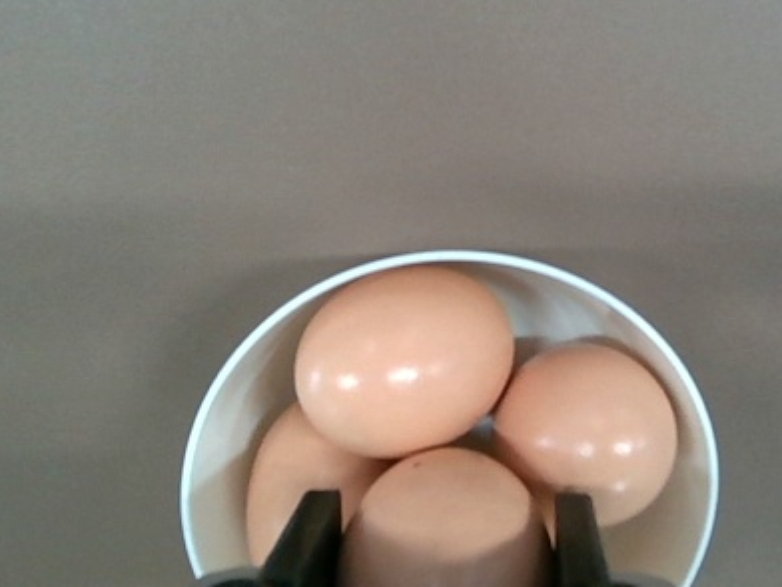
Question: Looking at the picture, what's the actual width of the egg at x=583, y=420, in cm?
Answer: 3.9 cm

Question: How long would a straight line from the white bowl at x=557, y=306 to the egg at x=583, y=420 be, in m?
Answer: 0.035 m

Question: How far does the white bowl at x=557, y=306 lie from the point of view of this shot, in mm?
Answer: 190 mm

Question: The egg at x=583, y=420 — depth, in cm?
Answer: 16.3 cm

